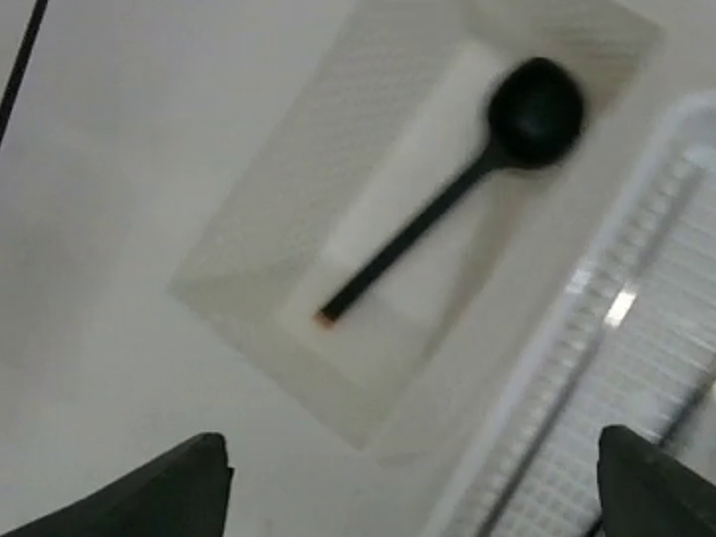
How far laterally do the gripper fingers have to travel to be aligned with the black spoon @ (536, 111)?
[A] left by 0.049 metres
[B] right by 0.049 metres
B
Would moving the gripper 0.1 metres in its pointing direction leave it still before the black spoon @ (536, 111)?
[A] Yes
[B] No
A
